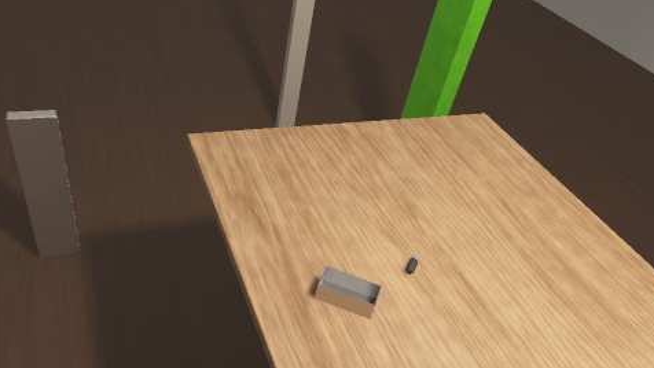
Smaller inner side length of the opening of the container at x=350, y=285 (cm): 5
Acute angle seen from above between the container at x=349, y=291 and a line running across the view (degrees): 18
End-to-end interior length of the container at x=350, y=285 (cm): 11
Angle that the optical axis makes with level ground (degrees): 37
